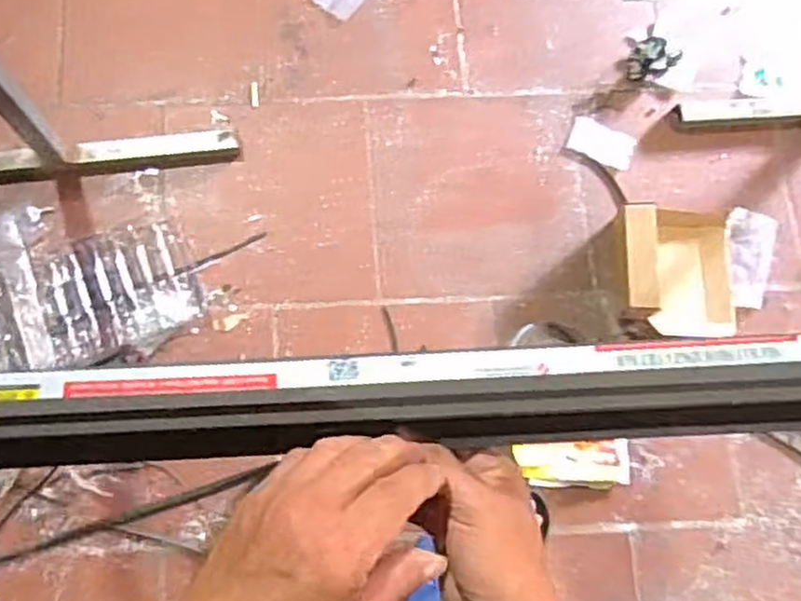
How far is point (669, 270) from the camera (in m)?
1.228
